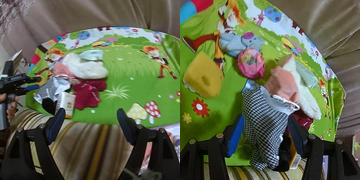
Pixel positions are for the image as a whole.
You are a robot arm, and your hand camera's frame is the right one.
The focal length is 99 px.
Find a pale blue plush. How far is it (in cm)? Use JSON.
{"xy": [238, 43], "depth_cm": 20.8}
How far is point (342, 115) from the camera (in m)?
1.013
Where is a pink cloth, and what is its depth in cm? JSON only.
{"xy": [281, 82], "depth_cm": 17.7}
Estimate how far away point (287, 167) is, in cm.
12.3
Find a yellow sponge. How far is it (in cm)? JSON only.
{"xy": [203, 76], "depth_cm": 11.8}
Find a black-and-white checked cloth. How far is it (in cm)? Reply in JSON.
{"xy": [265, 124], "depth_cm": 13.9}
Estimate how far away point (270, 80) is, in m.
0.186
